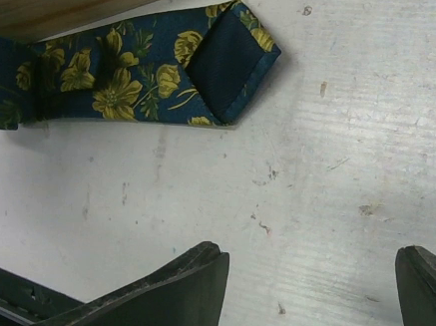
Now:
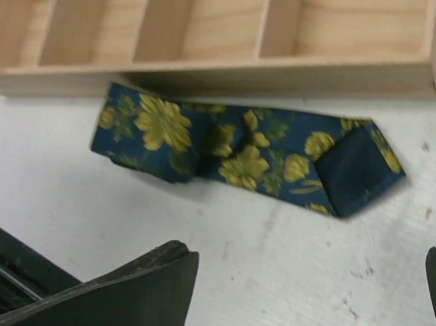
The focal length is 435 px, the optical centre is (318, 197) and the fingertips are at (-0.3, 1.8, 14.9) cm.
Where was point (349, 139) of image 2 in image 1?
[217, 28]
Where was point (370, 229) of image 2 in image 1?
[264, 126]
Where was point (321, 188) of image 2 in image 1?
[197, 96]
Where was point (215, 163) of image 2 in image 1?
[83, 99]
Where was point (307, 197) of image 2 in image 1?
[186, 111]
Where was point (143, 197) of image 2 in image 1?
[34, 159]
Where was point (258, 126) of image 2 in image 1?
[123, 43]
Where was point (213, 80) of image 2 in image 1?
out of view
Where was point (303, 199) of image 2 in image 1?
[183, 115]
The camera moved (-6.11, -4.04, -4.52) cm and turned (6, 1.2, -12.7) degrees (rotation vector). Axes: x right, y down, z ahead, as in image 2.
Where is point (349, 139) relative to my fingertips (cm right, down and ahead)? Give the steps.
Match in image 1: (217, 28)
Lens distortion: small
Corrected for the turn = (217, 28) rotated by (-6, -1.2, 12.7) degrees = (245, 59)
Disparity in x = 245 − 349 = -104 px
Pixels from centre = 245 − 318 = -73 px
Depth = (focal length × move right − pixels from centre × move ahead) ÷ disparity = (435 × (-6.11) − (-73) × (-4.52)) ÷ (-104) = (-2657.85 − 329.96) ÷ (-104) = -2987.81 ÷ (-104) = 28.7 cm
Right of the camera = (x − centre x) × depth ÷ focal length = (349 − 318) × 28.7 ÷ 435 = 2.0 cm
Down from the camera = (y − centre y) × depth ÷ focal length = (139 − 197) × 28.7 ÷ 435 = -3.8 cm
Offset = (right, down, depth) − fingertips = (2.0, -3.8, 28.7) − (-0.3, 1.8, 14.9) = (2.3, -5.6, 13.8) cm
Would the fingertips close on that exact spot? no
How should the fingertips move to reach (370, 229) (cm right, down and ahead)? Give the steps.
Match in image 1: (264, 126)
Lens distortion: small
Corrected for the turn = (264, 126) rotated by (-6, -1.2, 12.7) degrees = (267, 161)
Disparity in x = 267 − 370 = -103 px
Pixels from centre = 267 − 318 = -51 px
Depth = (focal length × move right − pixels from centre × move ahead) ÷ disparity = (435 × (-6.11) − (-51) × (-4.52)) ÷ (-103) = (-2657.85 − 230.52) ÷ (-103) = -2888.37 ÷ (-103) = 28.0 cm
Right of the camera = (x − centre x) × depth ÷ focal length = (370 − 318) × 28.0 ÷ 435 = 3.3 cm
Down from the camera = (y − centre y) × depth ÷ focal length = (229 − 197) × 28.0 ÷ 435 = 2.1 cm
Offset = (right, down, depth) − fingertips = (3.3, 2.1, 28.0) − (-0.3, 1.8, 14.9) = (3.6, 0.3, 13.1) cm
Would the fingertips close on that exact spot? no
